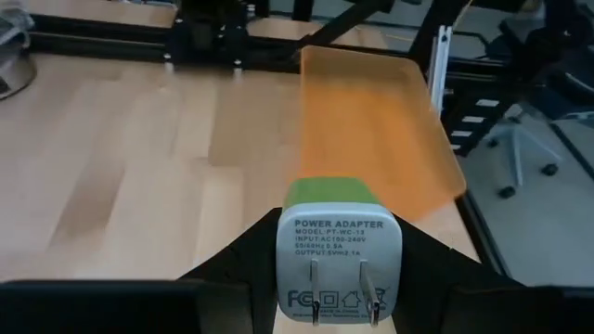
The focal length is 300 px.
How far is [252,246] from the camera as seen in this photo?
75mm

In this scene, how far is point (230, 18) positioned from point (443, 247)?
0.52 metres

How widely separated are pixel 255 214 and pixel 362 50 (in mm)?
382

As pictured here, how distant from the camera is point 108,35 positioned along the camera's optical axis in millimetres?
485

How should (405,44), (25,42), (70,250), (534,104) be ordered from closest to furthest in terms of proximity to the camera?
(70,250), (25,42), (405,44), (534,104)

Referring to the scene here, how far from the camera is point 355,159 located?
42.3 cm

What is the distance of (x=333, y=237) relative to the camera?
77 mm

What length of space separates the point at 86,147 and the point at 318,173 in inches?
11.51

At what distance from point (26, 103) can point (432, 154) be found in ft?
1.78

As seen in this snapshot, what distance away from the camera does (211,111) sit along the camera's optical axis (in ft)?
1.44

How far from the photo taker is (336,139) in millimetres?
440

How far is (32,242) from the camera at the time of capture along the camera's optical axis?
0.29 meters

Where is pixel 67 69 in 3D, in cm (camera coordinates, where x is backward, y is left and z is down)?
(-44.6, 34.9, -15.2)

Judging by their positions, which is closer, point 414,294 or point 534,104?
point 414,294

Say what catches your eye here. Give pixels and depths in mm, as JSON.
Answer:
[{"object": "orange mat", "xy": [377, 121], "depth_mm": 478}, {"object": "green-and-white power adapter", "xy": [339, 255], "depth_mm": 78}]

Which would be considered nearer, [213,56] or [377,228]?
[377,228]

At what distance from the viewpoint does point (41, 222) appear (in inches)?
12.10

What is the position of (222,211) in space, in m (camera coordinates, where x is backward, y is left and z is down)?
(-0.346, 0.089, 0.048)
